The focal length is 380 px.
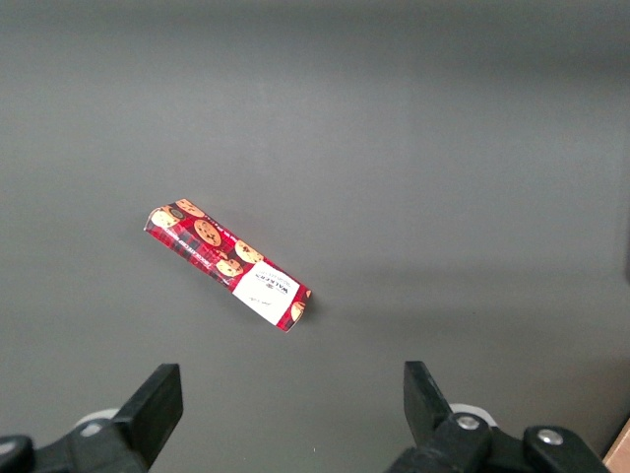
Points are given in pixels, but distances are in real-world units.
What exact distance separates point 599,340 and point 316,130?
20.72 inches

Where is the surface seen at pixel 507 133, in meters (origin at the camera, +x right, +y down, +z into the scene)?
(0.260, -0.148, 0.522)

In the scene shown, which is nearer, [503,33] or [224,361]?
[503,33]

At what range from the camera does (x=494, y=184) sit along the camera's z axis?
1.752 feet

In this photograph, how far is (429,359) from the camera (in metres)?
0.61

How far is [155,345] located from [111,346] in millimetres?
67

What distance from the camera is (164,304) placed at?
56.5 cm

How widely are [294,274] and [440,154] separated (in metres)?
0.27

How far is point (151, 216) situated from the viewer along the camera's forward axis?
1.595 feet

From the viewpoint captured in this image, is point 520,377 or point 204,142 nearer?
point 204,142

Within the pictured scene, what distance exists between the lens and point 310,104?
0.52 metres

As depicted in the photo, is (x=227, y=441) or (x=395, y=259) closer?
(x=395, y=259)

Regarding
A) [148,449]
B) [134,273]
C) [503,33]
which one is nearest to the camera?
[148,449]

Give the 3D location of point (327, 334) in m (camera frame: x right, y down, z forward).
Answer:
(0.014, 0.140, 0.576)

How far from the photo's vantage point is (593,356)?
579mm

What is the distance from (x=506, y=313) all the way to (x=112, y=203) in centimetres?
59.7

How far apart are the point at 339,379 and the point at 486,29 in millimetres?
535

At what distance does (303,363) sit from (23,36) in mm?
591

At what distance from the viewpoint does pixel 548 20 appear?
0.49 metres

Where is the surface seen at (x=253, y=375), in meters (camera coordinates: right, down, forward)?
(-0.099, 0.207, 0.587)

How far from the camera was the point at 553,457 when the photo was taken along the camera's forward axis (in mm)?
84

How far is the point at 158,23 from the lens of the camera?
49.9 centimetres

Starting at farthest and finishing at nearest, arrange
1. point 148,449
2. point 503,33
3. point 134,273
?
point 134,273
point 503,33
point 148,449
